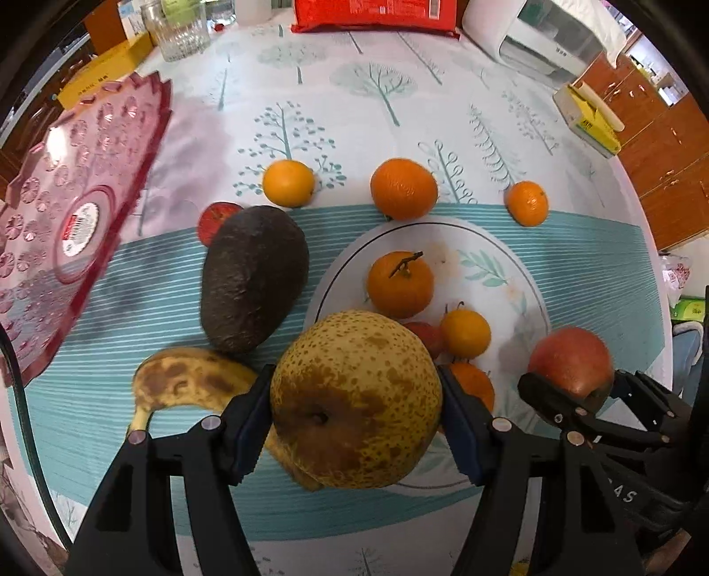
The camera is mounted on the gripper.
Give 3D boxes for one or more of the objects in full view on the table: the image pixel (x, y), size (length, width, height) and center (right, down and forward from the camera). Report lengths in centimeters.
dark avocado: [255, 267], [7.5, 4.8, 5.2], [-5.3, 0.0, 14.0] cm

